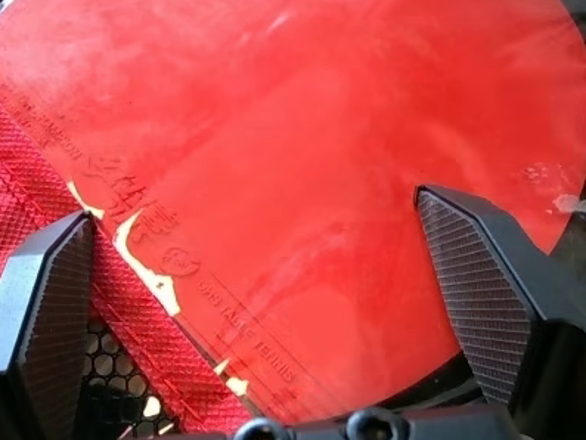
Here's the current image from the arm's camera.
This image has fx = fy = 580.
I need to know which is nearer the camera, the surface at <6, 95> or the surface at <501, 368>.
The surface at <501, 368>
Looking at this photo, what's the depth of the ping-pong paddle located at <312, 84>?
14.6 centimeters
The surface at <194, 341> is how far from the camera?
12.4 centimeters
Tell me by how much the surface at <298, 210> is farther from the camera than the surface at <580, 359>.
5.3 centimeters
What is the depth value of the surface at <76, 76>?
14.4 centimeters
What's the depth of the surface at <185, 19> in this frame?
15.3 centimeters
